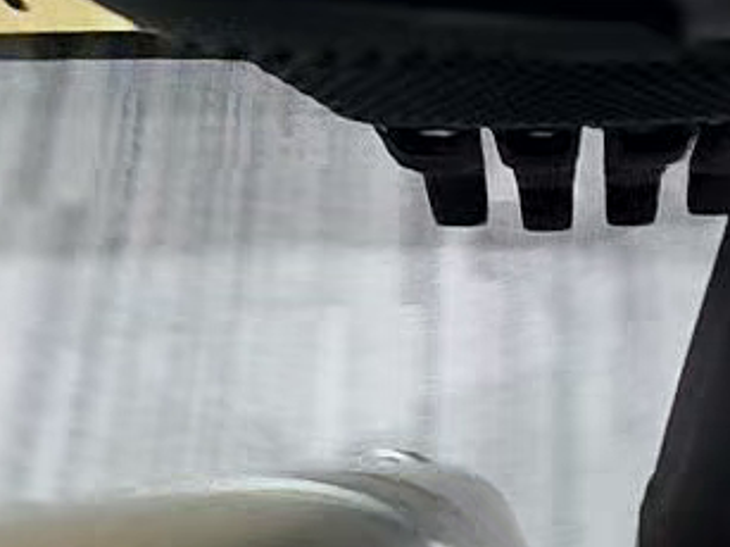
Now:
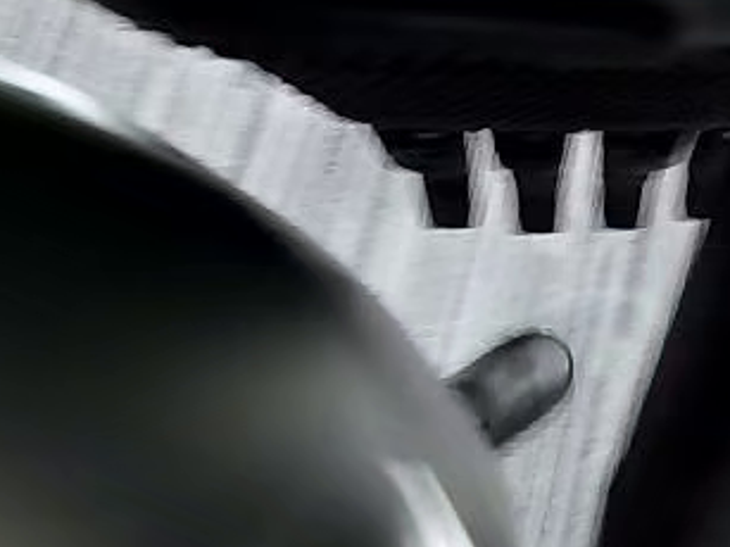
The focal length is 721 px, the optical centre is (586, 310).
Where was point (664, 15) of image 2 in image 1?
on the gripper
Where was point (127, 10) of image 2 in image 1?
on the gripper
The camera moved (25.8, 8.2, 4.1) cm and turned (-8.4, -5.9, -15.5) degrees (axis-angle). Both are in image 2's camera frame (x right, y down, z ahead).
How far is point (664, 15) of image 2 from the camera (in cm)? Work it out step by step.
Match in image 1: it moves with the camera, so can't triangulate
Depth by eye ~ 5.5 cm
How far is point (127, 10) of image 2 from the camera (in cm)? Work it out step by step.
Match in image 1: it moves with the camera, so can't triangulate
Depth by eye ~ 6.0 cm
